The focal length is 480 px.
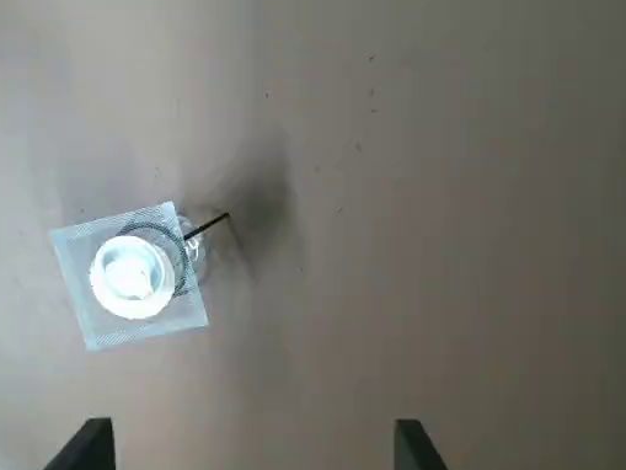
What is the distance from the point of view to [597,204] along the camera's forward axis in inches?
22.47

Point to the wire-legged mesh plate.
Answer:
(85, 257)

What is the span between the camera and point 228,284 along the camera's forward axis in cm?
58.7

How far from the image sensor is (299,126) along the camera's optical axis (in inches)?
21.82

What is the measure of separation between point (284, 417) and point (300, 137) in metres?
0.361

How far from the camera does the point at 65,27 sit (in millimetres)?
536

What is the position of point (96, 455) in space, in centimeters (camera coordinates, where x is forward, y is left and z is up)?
(12.0, 5.7, -5.9)

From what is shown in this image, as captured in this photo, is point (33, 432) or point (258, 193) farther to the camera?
point (33, 432)

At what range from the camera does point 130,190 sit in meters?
0.567

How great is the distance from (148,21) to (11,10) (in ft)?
0.523

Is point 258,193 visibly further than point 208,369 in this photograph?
No

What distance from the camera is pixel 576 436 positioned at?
62.3cm

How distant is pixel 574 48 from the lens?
1.774 ft

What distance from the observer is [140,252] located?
449 millimetres

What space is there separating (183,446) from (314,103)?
1.569 ft

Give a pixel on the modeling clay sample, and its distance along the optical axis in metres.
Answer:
[132,278], 0.451 metres

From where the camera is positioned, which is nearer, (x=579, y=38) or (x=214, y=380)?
(x=579, y=38)

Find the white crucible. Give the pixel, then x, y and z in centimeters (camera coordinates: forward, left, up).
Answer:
[108,283], at (45.1, 19.9, -4.7)

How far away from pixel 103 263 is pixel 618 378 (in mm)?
625

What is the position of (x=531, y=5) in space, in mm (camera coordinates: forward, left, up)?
(533, -233, 245)
